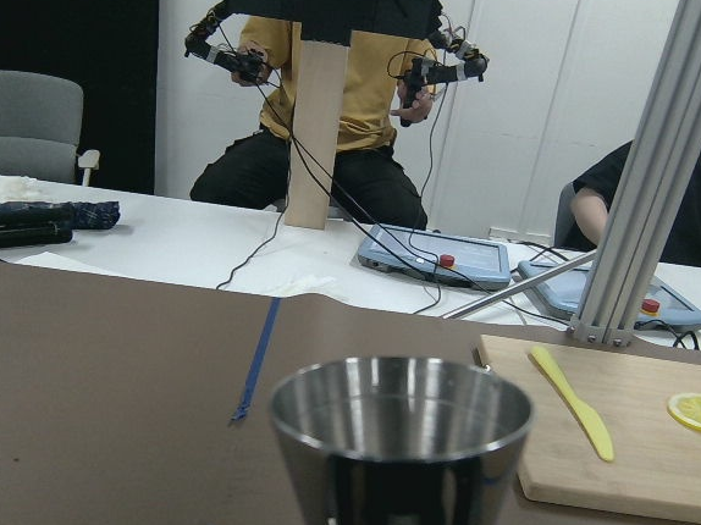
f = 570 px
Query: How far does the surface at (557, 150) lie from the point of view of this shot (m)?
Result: Maybe 2.521 meters.
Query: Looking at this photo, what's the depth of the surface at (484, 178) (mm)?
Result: Around 2562 millimeters.
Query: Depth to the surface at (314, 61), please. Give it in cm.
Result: I'd say 116.6 centimeters.
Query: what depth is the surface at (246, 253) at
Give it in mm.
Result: I'd say 1093 millimeters.
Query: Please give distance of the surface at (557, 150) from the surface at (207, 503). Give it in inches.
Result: Around 96.6 inches, point to point.
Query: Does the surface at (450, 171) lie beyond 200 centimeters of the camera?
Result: Yes.
